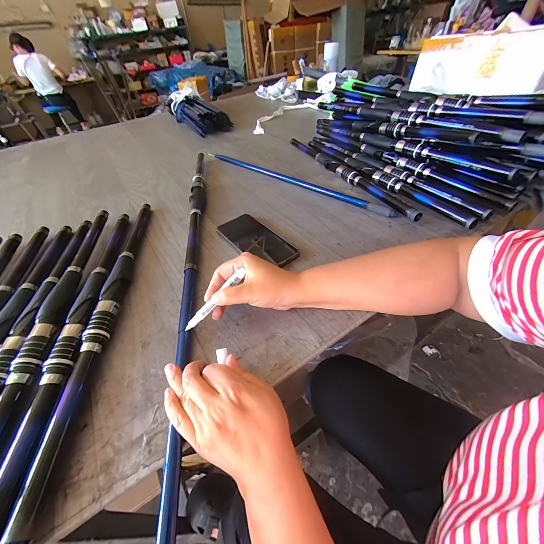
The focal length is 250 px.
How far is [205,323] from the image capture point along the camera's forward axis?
0.329m

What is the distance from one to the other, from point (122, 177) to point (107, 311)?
0.539m

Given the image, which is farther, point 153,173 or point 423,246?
point 153,173

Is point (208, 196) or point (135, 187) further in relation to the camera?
point (135, 187)

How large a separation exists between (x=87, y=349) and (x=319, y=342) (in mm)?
276

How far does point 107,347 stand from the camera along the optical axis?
320 millimetres

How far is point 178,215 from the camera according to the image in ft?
1.761

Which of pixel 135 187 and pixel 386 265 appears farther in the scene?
pixel 135 187

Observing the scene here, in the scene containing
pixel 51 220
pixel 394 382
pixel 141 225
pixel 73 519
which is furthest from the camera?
pixel 51 220

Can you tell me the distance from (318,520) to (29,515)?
0.766 feet

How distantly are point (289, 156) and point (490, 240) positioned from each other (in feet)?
1.928

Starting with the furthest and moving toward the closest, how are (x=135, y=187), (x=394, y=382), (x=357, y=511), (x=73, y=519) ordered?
(x=357, y=511), (x=135, y=187), (x=394, y=382), (x=73, y=519)

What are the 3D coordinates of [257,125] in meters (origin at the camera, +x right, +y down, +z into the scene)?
(-0.054, -0.564, 0.953)

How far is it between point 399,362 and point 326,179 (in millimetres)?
671

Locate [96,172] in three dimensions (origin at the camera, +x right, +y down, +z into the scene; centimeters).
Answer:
(-54.4, -30.8, 76.7)

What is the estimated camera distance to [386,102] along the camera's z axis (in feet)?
2.073

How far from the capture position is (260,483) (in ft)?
0.697

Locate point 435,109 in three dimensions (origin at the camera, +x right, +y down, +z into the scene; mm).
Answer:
(361, -359, 548)

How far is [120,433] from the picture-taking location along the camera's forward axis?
247mm

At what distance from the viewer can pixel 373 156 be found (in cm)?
60.2

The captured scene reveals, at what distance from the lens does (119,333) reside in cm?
33.4

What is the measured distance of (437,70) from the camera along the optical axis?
0.716m

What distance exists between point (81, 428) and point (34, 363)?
10.6 centimetres
